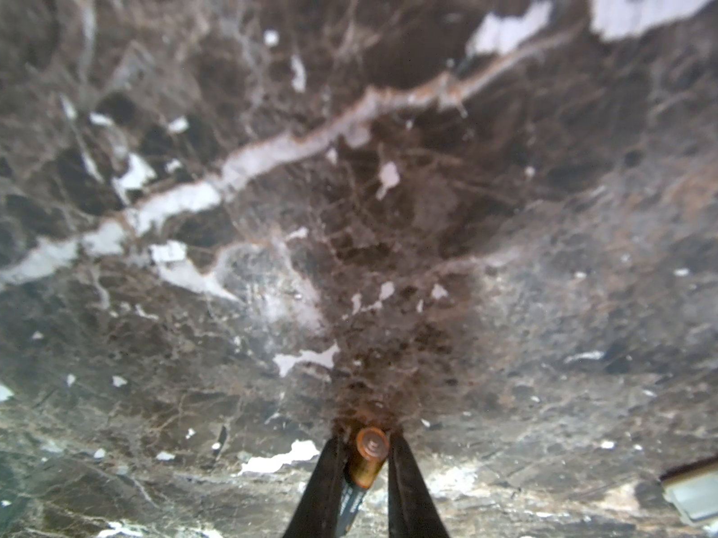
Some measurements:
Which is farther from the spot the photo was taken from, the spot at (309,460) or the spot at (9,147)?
spot at (309,460)
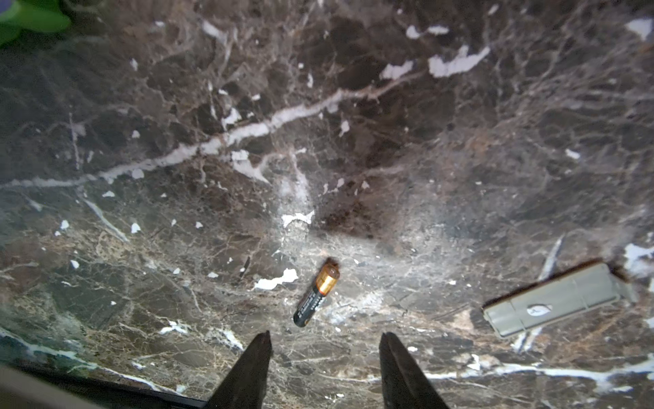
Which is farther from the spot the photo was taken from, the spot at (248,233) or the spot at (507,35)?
spot at (248,233)
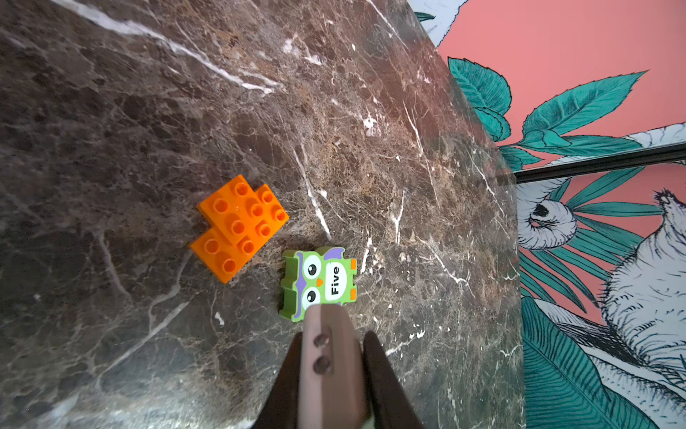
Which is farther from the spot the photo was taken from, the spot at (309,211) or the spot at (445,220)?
spot at (445,220)
